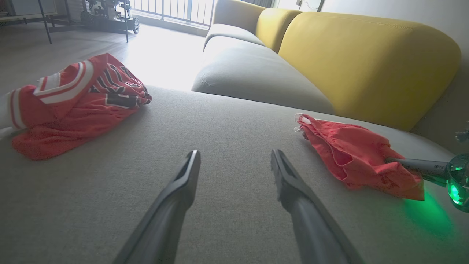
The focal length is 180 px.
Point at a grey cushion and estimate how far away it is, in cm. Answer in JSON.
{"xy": [244, 72], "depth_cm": 71.4}
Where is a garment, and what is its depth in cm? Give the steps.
Position in the image: (69, 109)
Opposite edges: (57, 72), (88, 141)
Apparent size = sqrt((88 - 57)^2 + (141 - 72)^2) = 76 px
Physical size: about 10.3 cm
Depth = focal length * physical size / apparent size = 180 * 10.3 / 76 = 24.4 cm
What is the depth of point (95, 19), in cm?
192.8
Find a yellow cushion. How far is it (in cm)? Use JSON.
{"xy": [380, 62], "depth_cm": 58.1}
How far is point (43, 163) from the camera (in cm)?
19.9
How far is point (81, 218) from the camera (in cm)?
16.3
